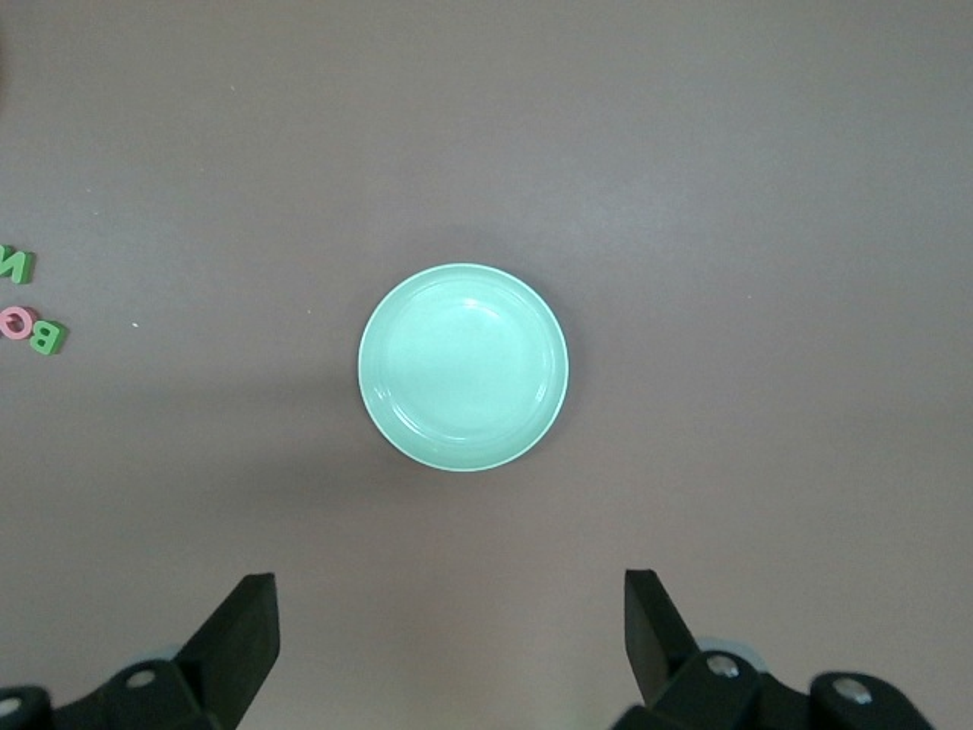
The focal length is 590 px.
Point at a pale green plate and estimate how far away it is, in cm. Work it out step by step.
Pixel: (461, 367)
Edge pixels: (389, 293), (537, 441)
Span in pixels = sqrt((537 - 389)**2 + (441 - 293)**2) = 209 px
Physical span ~ 19.8 cm
Distance from the camera = focal length * physical span / span in pixels = 590 * 19.8 / 209 = 55.9 cm
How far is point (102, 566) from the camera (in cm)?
61.2
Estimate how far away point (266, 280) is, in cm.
56.8
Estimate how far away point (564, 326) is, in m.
0.57
